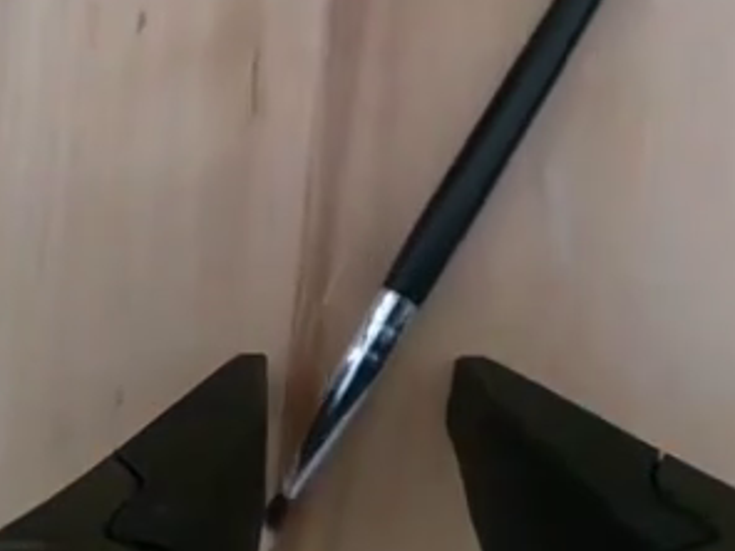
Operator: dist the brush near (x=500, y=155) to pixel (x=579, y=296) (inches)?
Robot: 0.8 inches
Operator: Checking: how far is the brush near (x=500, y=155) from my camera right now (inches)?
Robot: 4.1 inches
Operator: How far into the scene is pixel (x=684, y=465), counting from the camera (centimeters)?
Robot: 7.5 centimeters
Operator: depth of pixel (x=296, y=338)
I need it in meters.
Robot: 0.105 meters
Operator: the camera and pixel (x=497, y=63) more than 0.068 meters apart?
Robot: Yes
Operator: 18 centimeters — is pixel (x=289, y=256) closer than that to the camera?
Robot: Yes
